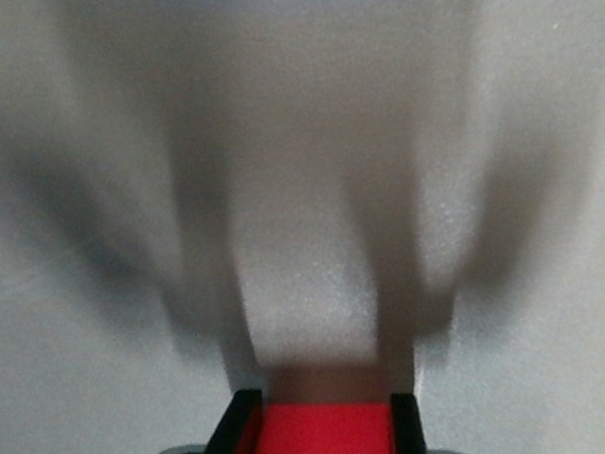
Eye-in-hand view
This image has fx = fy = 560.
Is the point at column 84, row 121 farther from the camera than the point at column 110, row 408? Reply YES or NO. NO
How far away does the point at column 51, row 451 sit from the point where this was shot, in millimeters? 175
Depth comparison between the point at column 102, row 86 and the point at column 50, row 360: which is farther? point at column 50, row 360
